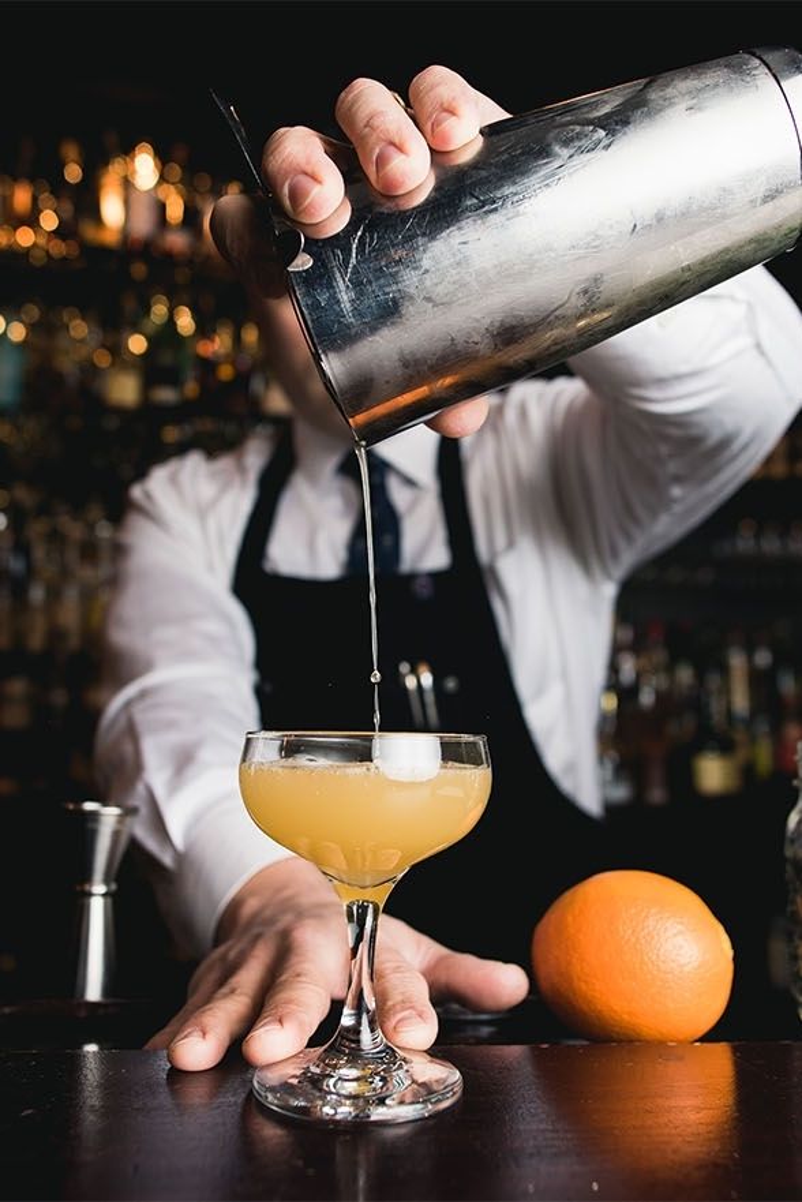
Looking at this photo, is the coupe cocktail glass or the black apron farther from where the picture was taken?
The black apron is deeper.
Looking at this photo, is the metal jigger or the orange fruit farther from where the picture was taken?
The metal jigger is deeper.
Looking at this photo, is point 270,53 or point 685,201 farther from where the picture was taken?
Point 270,53 is deeper.
